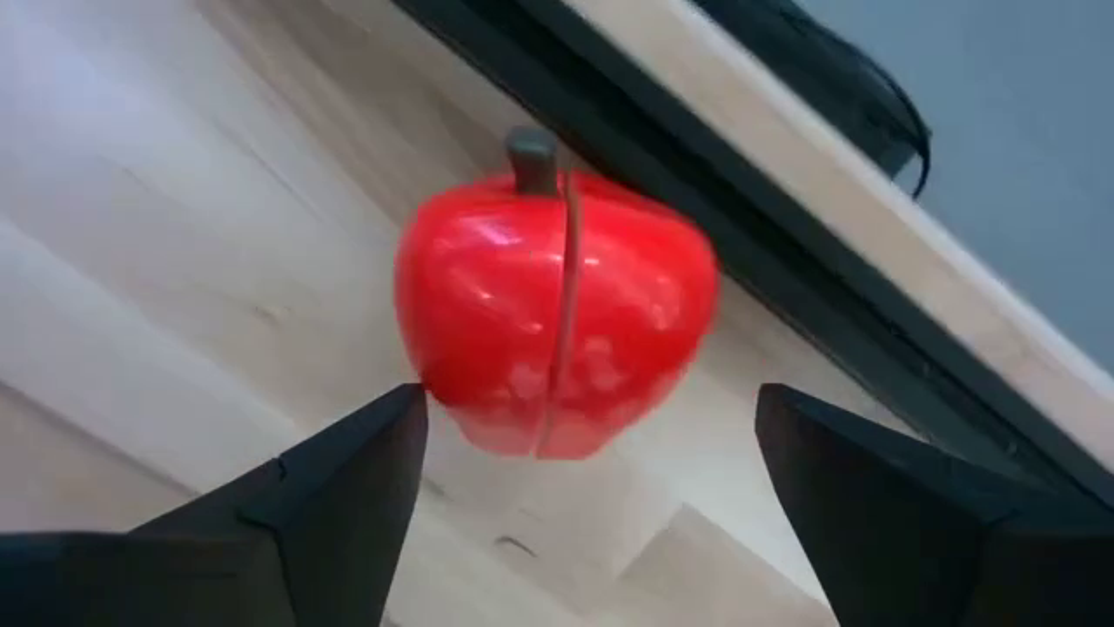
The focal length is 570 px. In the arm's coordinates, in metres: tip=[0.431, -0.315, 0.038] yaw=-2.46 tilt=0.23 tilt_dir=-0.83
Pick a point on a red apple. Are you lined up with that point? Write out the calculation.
Red apple: at (554, 314)
Spot straight below the gripper: (610, 408)
Gap right in the picture: about -0.011 m
Gap up in the picture: about 0.020 m
Picture right, in the arm's axes = (cos(yaw), sin(yaw)) = (cos(-2.46), sin(-2.46)) = (-0.777, -0.630)
Picture up, in the arm's axes = (-sin(yaw), cos(yaw)) = (0.630, -0.777)
Move = gap right * picture right + gap up * picture up = -0.011 * (-0.777, -0.630) + 0.020 * (0.630, -0.777) = (0.021, -0.009) m
New position = tip + move = (0.431, -0.315) + (0.021, -0.009) = (0.452, -0.324) m
Length of the move = sqrt(0.021^2 + (-0.009)^2) = 0.023 m
Lined up (within 0.02 m)? 0.023 >= 0.02, so no
